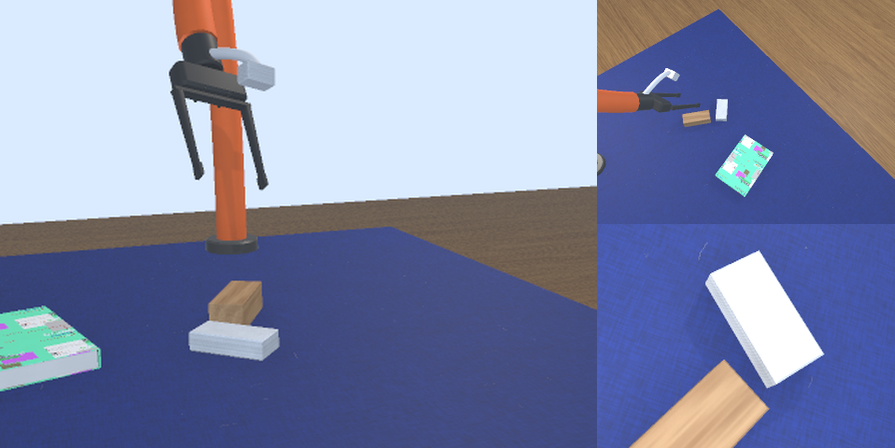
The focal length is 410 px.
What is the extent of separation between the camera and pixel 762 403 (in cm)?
25.1

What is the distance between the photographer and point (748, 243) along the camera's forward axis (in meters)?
0.32

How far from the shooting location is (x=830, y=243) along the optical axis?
1.108 ft

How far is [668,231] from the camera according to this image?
0.30 metres

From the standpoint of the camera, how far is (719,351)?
0.29 m

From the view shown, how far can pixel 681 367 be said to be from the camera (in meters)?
0.28

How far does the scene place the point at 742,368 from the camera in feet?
0.95

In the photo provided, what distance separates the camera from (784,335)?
0.923 ft

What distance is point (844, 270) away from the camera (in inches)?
13.18
